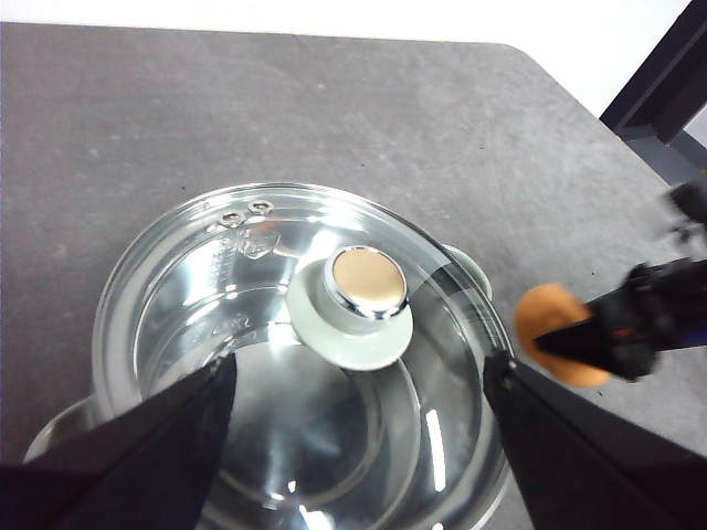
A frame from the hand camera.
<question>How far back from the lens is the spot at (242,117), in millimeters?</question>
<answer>About 602 millimeters</answer>
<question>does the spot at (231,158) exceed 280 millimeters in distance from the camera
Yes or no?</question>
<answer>Yes</answer>
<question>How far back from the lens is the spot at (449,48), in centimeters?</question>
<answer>About 94.7 centimeters</answer>
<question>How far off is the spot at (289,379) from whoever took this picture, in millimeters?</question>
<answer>About 387 millimeters</answer>
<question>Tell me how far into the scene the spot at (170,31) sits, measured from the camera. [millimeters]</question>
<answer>About 660 millimeters</answer>
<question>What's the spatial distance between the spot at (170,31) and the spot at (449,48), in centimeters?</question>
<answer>About 51.4 centimeters</answer>
